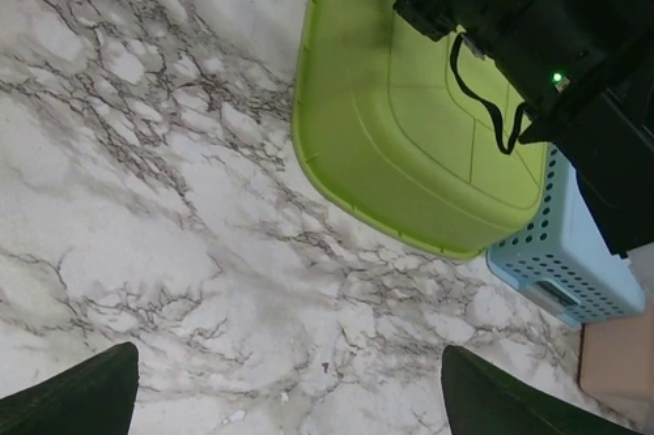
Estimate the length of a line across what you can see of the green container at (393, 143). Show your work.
True size ≈ 25.9 cm
Edges: (301, 48), (526, 222)
Size in pixels = √((526 - 301)² + (222 - 48)²) = 284 px
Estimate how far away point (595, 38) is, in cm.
24.8
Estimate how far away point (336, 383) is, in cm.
42.9
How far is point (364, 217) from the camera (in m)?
0.462
